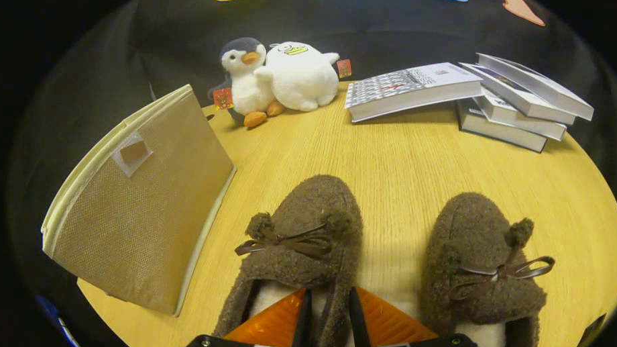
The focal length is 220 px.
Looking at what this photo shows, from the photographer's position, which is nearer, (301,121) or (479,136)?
(479,136)

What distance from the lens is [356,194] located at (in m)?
0.24

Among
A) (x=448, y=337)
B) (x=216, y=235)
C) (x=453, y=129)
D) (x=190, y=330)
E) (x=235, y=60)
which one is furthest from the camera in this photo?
(x=235, y=60)

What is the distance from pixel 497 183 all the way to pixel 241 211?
1.077 feet

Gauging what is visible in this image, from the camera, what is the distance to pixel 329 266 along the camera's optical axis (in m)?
0.13

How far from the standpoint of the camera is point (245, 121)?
44.2 cm

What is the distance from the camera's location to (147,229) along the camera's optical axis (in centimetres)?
17.0

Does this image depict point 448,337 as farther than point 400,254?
No

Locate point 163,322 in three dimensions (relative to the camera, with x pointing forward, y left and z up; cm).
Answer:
(16.6, 19.2, -19.7)

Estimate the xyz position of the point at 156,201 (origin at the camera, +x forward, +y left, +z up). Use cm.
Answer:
(18.9, 15.9, -2.6)

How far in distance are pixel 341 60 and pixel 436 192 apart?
1.352ft

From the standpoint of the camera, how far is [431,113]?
1.119 feet

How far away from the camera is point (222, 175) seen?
311 mm

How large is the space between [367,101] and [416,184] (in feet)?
0.60

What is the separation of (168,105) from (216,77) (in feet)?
1.94

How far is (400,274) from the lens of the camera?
0.16m

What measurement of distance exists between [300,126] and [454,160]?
27.3 centimetres

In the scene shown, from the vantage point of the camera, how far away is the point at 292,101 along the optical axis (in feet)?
1.40

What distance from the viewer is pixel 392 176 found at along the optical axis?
249mm

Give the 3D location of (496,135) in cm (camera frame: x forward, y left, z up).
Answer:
(26.0, -30.2, 8.9)

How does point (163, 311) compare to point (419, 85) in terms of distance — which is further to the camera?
point (419, 85)

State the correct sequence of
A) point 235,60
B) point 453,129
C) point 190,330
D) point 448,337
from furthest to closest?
point 235,60 > point 453,129 > point 190,330 > point 448,337

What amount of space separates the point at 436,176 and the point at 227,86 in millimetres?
425
